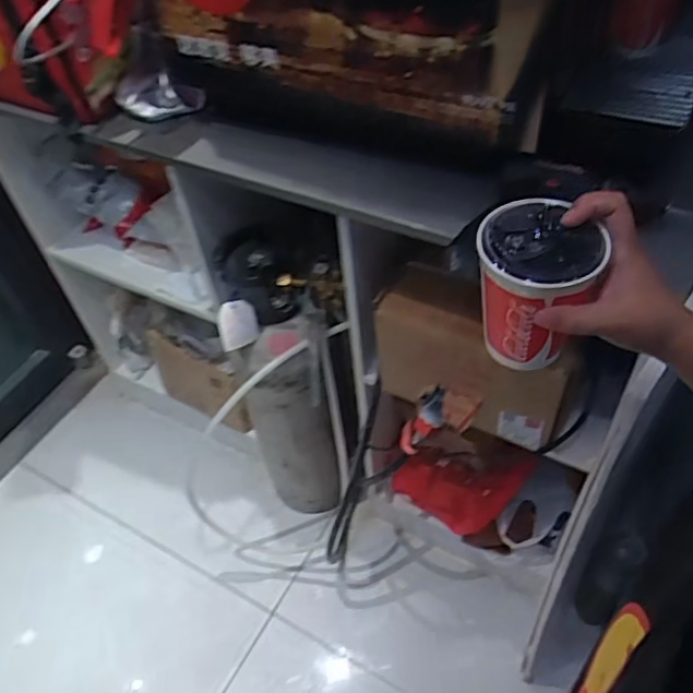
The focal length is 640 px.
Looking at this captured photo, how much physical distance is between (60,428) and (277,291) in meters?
0.90

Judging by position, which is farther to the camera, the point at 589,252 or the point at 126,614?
the point at 126,614

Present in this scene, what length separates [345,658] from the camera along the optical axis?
1262 mm

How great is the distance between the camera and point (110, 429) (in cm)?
162.8

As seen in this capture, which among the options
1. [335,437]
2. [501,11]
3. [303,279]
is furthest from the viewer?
[335,437]

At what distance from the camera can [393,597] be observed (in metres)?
1.33

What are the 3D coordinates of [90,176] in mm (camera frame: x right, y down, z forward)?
(-500, -332, 1256)

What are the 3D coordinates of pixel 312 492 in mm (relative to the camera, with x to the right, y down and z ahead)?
(-73, 317, 1397)

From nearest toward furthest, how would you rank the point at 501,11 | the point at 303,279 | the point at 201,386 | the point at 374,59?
the point at 501,11 < the point at 374,59 < the point at 303,279 < the point at 201,386

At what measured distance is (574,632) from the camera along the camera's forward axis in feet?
4.22

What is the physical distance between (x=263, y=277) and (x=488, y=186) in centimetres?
43.6

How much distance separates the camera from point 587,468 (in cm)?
94.0

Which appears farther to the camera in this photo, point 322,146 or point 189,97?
point 189,97

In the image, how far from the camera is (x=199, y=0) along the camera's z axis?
2.508ft

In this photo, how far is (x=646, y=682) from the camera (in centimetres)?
23.1

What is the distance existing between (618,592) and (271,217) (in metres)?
0.85

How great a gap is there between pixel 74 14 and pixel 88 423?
105.0cm

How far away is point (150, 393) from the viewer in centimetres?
164.5

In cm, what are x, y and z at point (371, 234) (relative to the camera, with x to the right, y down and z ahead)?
(3.2, -14.2, 81.0)

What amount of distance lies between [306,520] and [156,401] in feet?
1.63

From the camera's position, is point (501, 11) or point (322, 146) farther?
point (322, 146)

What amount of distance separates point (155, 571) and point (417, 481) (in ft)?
2.00

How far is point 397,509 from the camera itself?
54.82 inches
